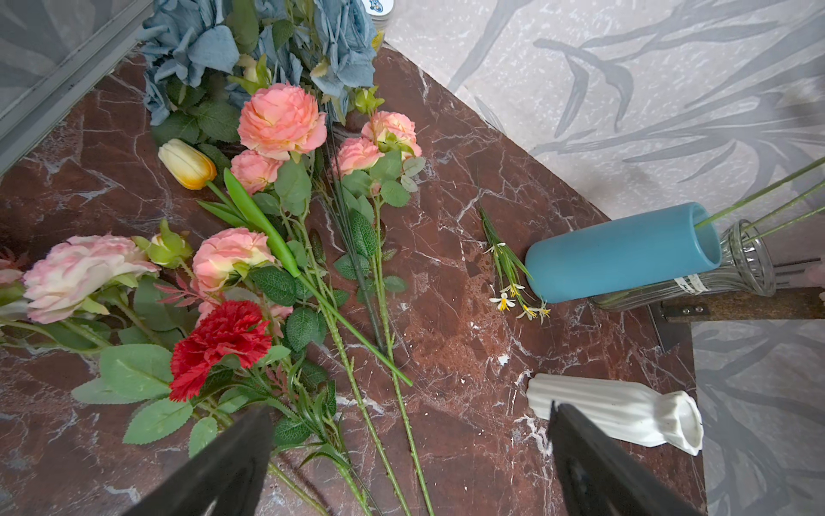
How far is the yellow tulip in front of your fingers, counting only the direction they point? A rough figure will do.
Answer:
Roughly 21 centimetres ahead of the tips.
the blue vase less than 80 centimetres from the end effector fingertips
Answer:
yes
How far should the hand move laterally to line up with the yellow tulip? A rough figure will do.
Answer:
Looks like 20 centimetres left.
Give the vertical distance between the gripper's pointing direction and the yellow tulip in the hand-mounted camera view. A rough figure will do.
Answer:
Around 4 centimetres up, I think.
